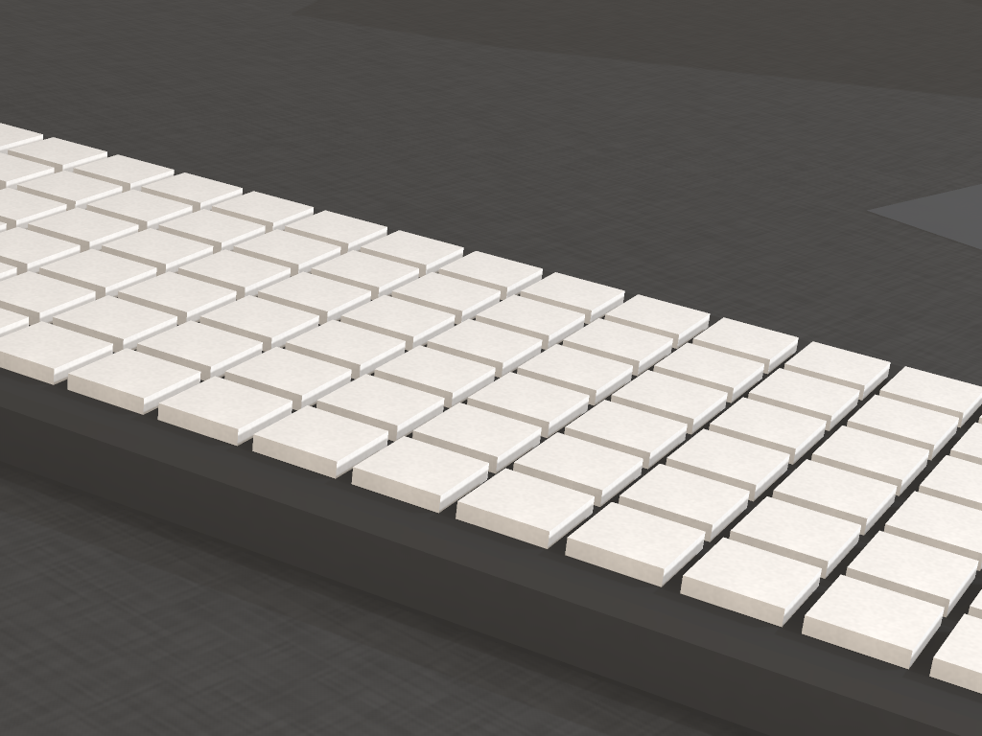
Estimate the real-world distance between the spot at pixel (770, 161) and the spot at pixel (698, 303). [cm] Just the number. 13.9
60 centimeters: is the spot at pixel (646, 404) farther than that from the camera? Reply YES or NO. NO.
Depth-wise, the spot at pixel (959, 407) or the spot at pixel (698, 303): which comes first? spot at pixel (959, 407)
Tell me how far into the scene the spot at pixel (770, 161) sits, measured from the camera. [cm] Just the number. 58.6
distance from camera to the spot at pixel (437, 492) (cm)? Just the number. 31.0
In three-dimensional space, how far apart are the spot at pixel (646, 404) and the spot at pixel (856, 211) (cm)? Just the number. 21.2
